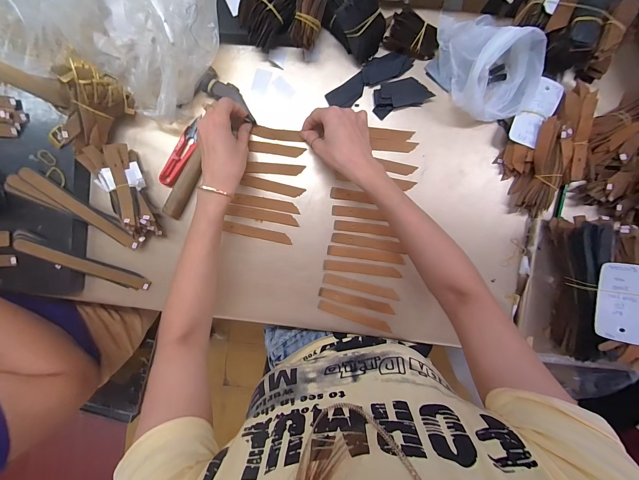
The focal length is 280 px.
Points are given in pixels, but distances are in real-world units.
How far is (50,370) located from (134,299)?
0.127 m

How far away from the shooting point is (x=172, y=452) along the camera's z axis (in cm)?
23.6

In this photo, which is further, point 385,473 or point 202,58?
point 202,58

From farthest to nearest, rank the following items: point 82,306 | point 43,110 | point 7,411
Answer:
point 82,306, point 43,110, point 7,411

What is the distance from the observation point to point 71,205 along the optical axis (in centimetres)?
41.0

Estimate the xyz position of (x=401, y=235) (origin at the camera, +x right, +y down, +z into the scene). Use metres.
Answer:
(0.111, -0.006, 0.374)

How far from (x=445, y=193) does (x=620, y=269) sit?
246 millimetres

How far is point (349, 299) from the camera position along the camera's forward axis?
0.457 meters

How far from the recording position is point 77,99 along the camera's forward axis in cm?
37.6

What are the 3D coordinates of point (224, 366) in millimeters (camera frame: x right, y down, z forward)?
(-401, 534, 1163)

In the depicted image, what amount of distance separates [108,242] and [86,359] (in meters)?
0.186

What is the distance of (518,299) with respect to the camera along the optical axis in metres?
0.457

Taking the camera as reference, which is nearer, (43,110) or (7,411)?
(7,411)

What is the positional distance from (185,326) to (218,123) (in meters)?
0.263

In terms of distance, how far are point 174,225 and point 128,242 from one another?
6.9 cm

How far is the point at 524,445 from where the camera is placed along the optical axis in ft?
0.644

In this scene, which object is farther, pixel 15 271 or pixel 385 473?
pixel 15 271

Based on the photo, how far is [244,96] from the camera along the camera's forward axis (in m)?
0.432

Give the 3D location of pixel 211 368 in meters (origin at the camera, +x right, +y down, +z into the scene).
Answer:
(-0.451, 0.536, 1.151)

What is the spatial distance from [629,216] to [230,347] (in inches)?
48.88

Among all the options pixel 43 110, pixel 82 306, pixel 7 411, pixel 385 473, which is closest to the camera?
pixel 385 473

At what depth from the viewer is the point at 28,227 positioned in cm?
40.8

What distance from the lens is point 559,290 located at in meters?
0.437
